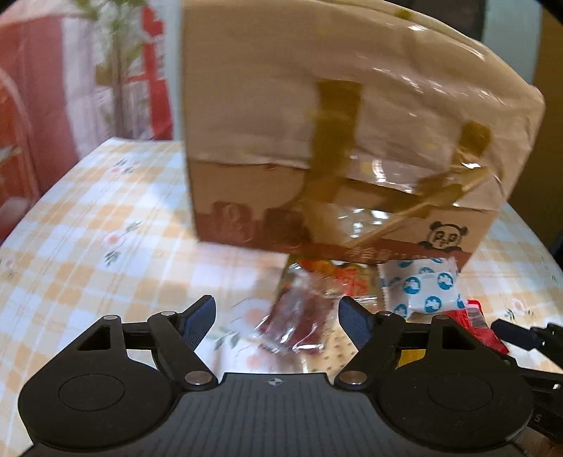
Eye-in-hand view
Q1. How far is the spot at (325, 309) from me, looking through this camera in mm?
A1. approx. 203 mm

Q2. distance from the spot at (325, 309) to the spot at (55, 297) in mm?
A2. approx. 253 mm

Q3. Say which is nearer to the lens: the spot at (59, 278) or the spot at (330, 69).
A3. the spot at (330, 69)

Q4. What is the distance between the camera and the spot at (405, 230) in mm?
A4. approx. 211 mm

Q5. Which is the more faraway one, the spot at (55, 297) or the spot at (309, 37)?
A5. the spot at (55, 297)

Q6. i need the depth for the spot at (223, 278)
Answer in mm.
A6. approx. 224 mm

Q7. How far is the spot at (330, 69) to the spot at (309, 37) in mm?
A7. approx. 24 mm

